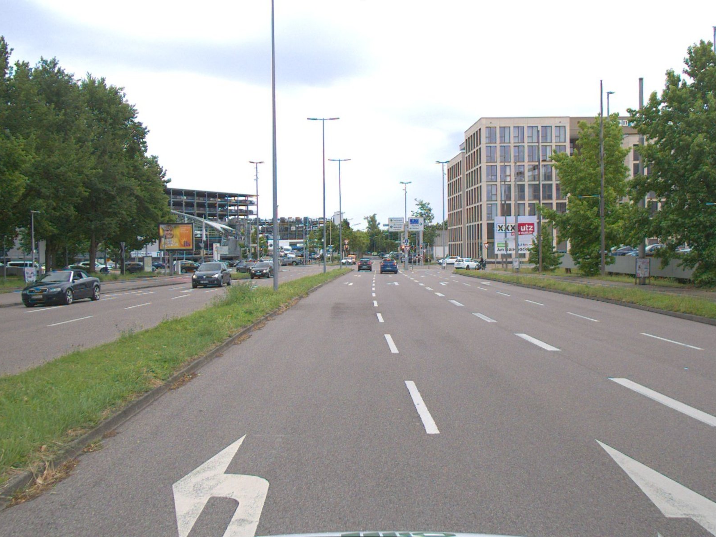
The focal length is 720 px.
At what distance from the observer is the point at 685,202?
1288 inches

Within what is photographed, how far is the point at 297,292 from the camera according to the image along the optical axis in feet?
92.4

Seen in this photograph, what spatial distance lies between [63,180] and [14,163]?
26.0ft

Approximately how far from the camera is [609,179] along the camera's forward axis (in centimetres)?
4720

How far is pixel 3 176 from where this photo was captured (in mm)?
47444

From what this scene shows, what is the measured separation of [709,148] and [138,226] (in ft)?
194

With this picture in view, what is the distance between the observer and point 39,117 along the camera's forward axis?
51.9m

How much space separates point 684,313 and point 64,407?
18.8 metres

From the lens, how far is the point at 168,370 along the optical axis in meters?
8.57

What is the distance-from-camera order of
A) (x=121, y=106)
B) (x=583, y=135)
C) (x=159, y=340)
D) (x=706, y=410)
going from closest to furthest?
(x=706, y=410)
(x=159, y=340)
(x=583, y=135)
(x=121, y=106)

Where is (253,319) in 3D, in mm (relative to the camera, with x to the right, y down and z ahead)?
(-2365, 1098, 16317)

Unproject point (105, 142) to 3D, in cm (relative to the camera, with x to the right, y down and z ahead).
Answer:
(-2253, -1070, 6446)

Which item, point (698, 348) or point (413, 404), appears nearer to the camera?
point (413, 404)

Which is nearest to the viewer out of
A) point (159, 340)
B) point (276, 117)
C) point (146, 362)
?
point (146, 362)

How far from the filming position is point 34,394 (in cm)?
695

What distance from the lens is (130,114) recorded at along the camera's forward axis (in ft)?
246

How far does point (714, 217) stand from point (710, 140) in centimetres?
322

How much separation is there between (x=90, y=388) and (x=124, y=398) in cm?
41

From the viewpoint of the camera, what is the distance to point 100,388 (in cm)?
697

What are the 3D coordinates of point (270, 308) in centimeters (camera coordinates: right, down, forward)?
(-239, 103, 1979)

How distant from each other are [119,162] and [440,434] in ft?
207

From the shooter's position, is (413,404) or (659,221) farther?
(659,221)

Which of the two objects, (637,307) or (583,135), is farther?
(583,135)
